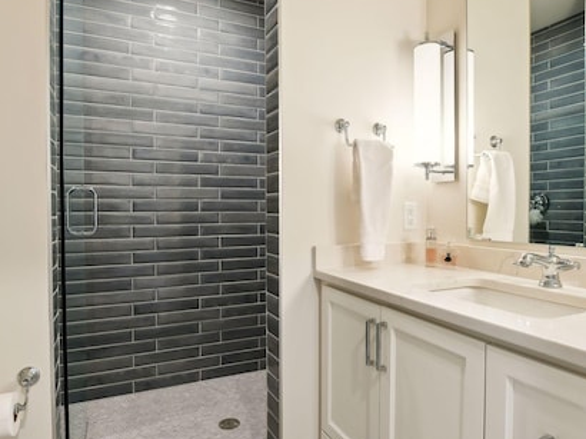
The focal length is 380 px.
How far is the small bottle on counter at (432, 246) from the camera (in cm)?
174.5
